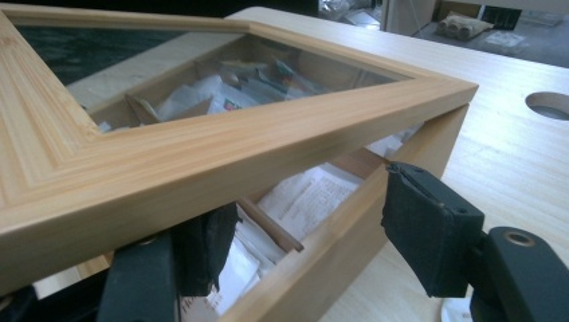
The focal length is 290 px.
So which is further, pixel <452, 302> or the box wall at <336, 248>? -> pixel <452, 302>
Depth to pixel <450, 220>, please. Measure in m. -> about 0.069 meters
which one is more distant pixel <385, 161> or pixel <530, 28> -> pixel <530, 28>
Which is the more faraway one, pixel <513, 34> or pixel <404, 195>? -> pixel <513, 34>
